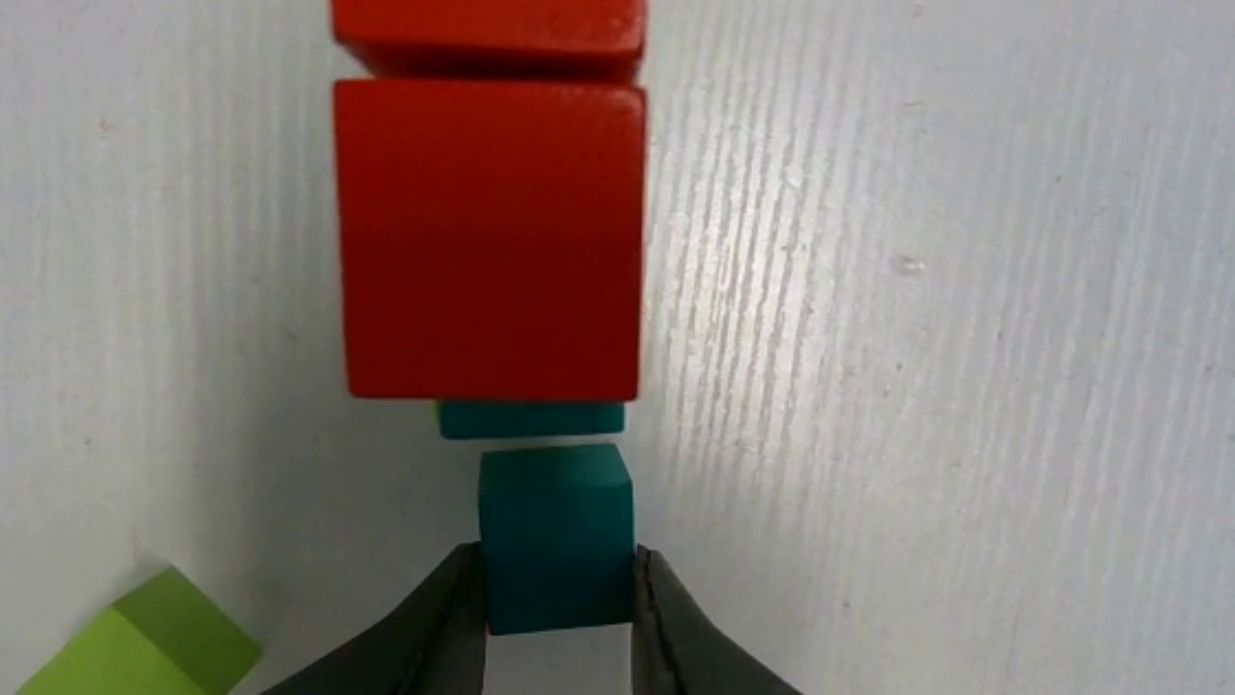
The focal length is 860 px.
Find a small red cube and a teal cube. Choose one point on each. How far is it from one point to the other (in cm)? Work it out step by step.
Small red cube: pixel (488, 196), depth ≈ 6.8 cm
Teal cube: pixel (557, 504), depth ≈ 13.9 cm
Gap in the image plane ≈ 2.7 cm
Depth gap = 13.9 − 6.8 = 7.1 cm
Total distance = √(gap in the image plane² + depth gap²) = √(2.7² + 7.1²) = 7.6 cm
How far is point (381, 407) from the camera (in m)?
0.162
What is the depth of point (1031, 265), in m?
0.159
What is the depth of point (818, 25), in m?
0.151
